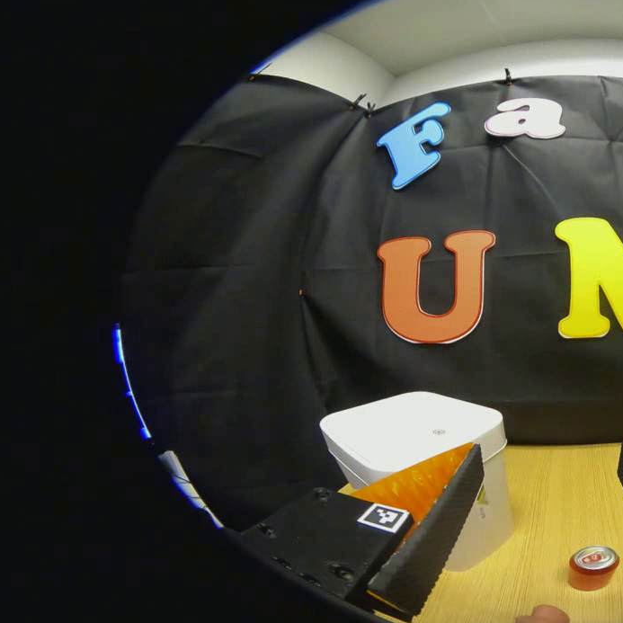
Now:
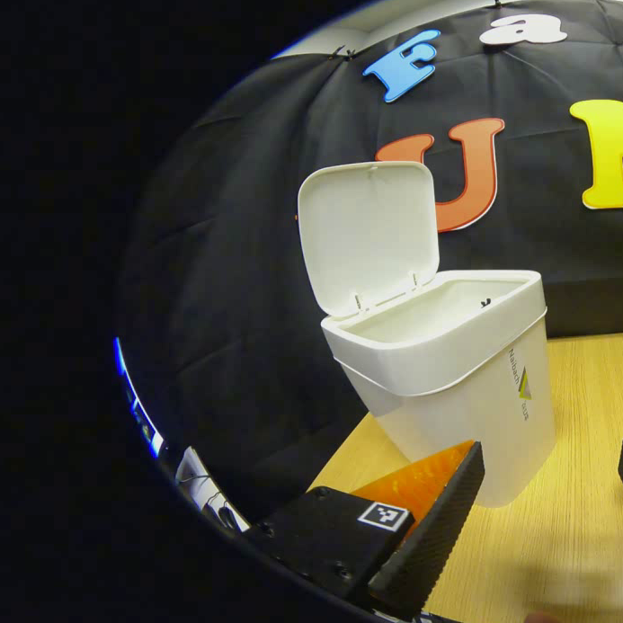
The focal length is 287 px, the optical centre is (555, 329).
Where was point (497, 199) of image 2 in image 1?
[482, 319]
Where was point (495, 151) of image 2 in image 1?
[484, 268]
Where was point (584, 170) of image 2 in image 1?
[563, 297]
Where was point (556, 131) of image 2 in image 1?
[540, 253]
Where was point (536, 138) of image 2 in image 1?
[521, 259]
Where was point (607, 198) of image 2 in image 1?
[581, 328]
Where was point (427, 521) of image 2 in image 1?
on the gripper
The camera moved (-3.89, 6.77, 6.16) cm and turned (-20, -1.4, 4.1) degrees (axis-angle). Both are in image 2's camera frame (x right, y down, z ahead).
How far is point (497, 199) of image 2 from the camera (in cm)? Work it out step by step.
Match in image 1: (482, 319)
Lens distortion: too large to triangulate
Depth: about 51.9 cm
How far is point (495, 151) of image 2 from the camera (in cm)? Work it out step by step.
Match in image 1: (484, 268)
Lens distortion: too large to triangulate
Depth: about 47.2 cm
